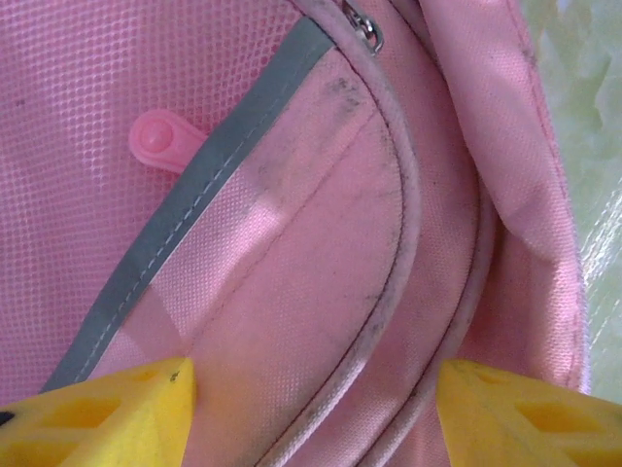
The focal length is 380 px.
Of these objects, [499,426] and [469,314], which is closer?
[499,426]

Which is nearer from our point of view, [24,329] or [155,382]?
[155,382]

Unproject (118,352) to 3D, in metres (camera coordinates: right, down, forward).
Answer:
(-0.049, 0.030, 0.096)

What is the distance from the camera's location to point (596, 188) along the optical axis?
15.5cm

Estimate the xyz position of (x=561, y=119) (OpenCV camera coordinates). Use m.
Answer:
(0.103, -0.047, 0.156)

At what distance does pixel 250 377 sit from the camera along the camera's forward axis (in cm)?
9.3

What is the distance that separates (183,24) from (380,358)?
0.316 ft

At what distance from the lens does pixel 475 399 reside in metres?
0.072

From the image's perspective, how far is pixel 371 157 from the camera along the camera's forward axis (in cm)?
9.1

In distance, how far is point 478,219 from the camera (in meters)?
0.101

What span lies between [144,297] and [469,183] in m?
0.089

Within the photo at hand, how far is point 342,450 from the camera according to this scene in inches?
3.85

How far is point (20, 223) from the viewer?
0.338 ft

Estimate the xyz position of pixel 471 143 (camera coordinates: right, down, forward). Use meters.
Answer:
(0.039, -0.022, 0.092)

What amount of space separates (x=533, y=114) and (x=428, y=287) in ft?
0.157

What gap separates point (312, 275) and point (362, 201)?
22 mm

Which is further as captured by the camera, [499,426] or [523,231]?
[523,231]

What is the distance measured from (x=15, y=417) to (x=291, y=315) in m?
0.055

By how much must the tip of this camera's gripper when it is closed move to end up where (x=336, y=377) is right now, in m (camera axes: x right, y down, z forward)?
(0.005, 0.004, -0.005)

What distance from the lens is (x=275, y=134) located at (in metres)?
0.089

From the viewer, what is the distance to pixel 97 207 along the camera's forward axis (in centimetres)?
9.7

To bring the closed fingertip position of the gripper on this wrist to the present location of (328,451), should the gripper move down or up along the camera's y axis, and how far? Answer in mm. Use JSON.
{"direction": "down", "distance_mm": 27}

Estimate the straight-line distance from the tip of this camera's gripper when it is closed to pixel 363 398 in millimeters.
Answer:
18

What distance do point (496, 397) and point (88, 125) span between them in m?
0.110

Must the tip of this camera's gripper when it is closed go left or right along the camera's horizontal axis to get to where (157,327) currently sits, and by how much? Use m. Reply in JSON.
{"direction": "left", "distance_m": 0.039}
